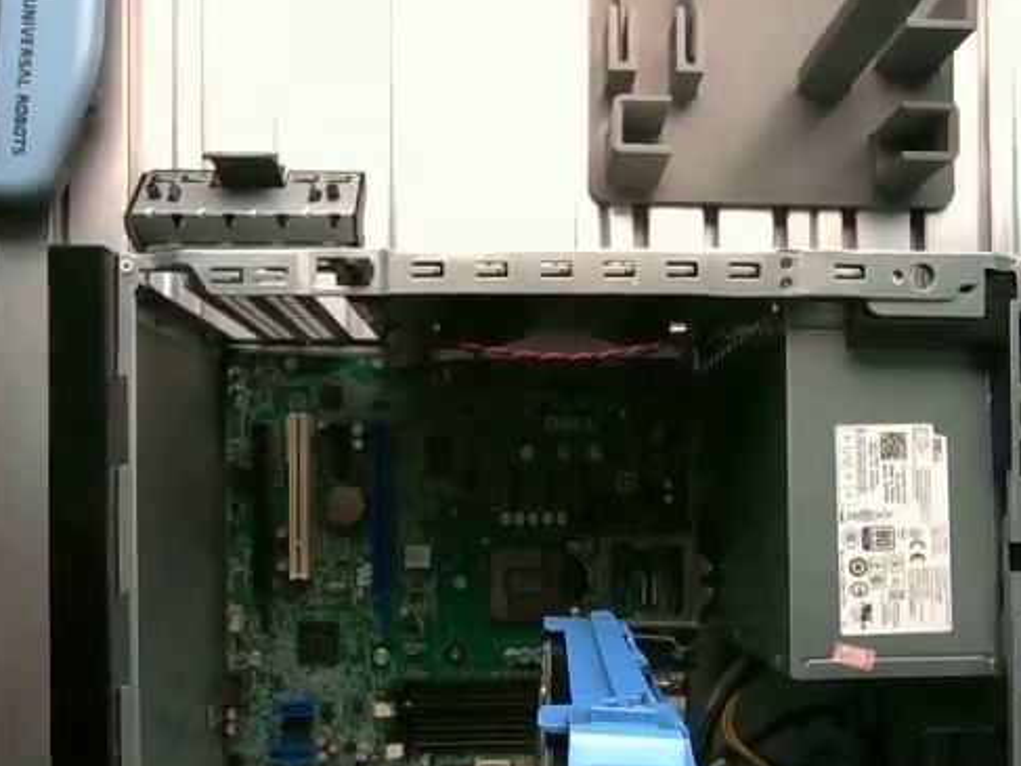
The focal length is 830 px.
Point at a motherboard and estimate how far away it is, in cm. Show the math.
Position in the image: (428, 508)
Edges: (227, 580), (703, 580)
Span in pixels = 703 - 227 = 476 px
Real span ≈ 24.8 cm
Depth = focal length × real span / span in pixels = 830 × 24.8 / 476 = 43.2 cm
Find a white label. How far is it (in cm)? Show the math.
Position in the image: (896, 576)
Edges: (890, 424), (896, 632)
Span in pixels = √((896 - 890)² + (632 - 424)²) = 208 px
Real span ≈ 7.7 cm
Depth = focal length × real span / span in pixels = 830 × 7.7 / 208 = 30.7 cm
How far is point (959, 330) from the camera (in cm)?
29.9
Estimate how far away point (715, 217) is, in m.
0.468
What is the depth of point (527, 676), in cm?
43.9
